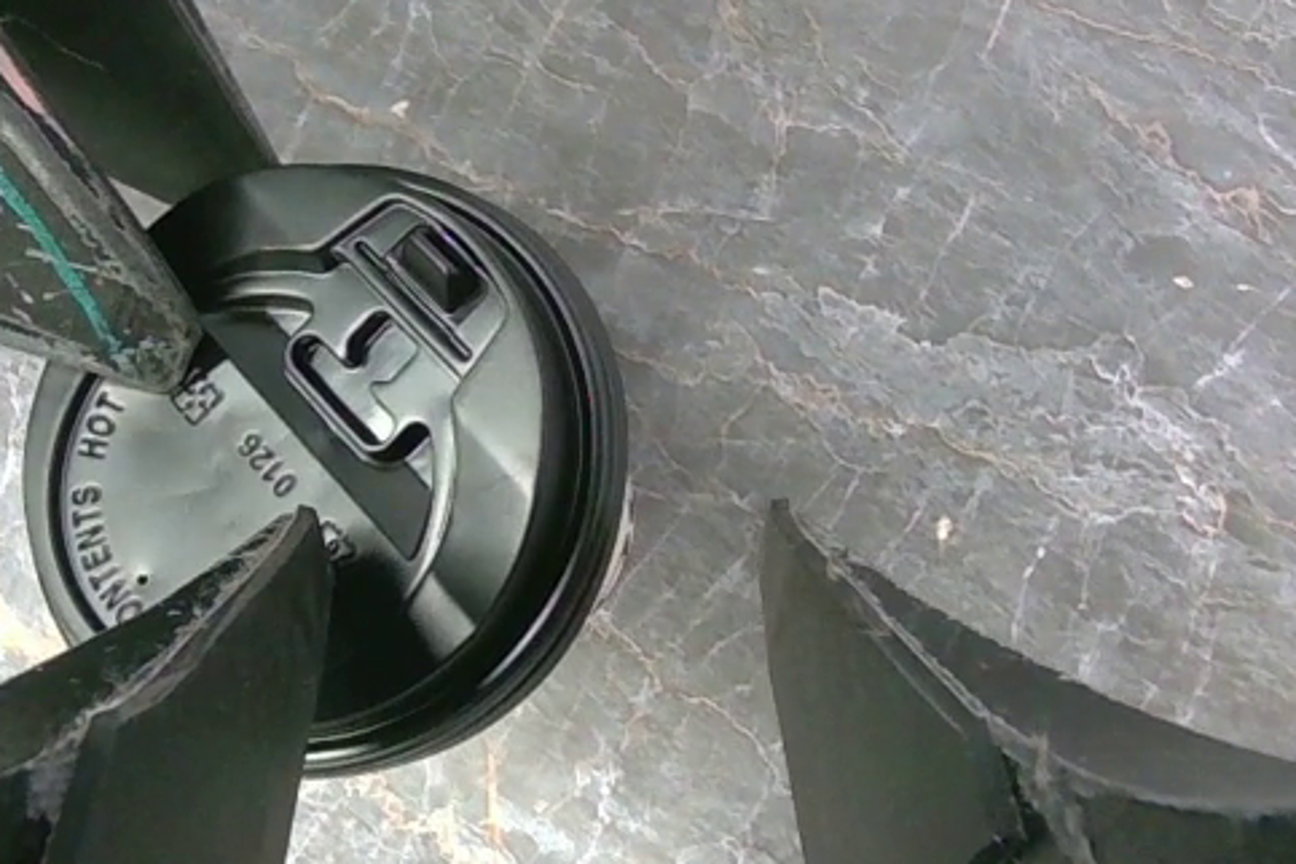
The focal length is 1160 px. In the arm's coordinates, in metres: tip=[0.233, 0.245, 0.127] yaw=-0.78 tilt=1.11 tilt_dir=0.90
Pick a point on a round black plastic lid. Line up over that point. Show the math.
Round black plastic lid: pixel (398, 401)
Spot straight below the gripper: (542, 536)
Gap right in the image ~ -0.020 m
Gap up in the image ~ 0.018 m
Image right, in the arm's axes = (cos(yaw), sin(yaw)) = (cos(-0.78), sin(-0.78)) = (0.711, -0.703)
Image up, in the arm's axes = (-sin(yaw), cos(yaw)) = (0.703, 0.711)
Move = gap right * image right + gap up * image up = -0.020 * (0.711, -0.703) + 0.018 * (0.703, 0.711) = (-0.002, 0.027) m
Goal = tip + move = (0.233, 0.245) + (-0.002, 0.027) = (0.231, 0.272) m
Distance to move = sqrt((-0.002)**2 + 0.027**2) = 0.027 m
Lined up already (within 0.02 m)? 0.027 >= 0.02, so no
